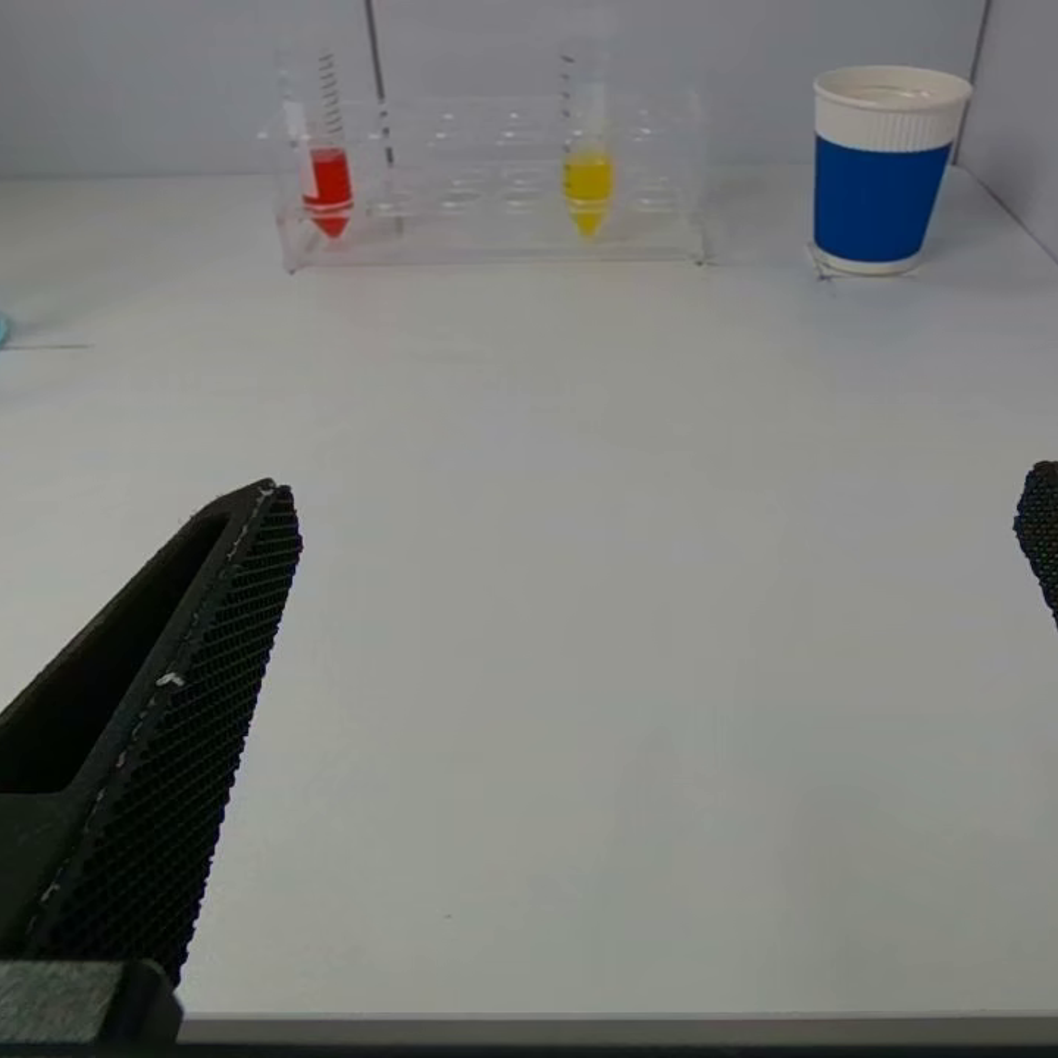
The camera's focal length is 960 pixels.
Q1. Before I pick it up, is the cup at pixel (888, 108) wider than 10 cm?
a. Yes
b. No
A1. b. No

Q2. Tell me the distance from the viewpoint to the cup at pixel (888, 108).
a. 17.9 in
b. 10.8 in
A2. a. 17.9 in

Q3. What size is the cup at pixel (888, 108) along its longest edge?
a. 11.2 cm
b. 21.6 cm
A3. a. 11.2 cm

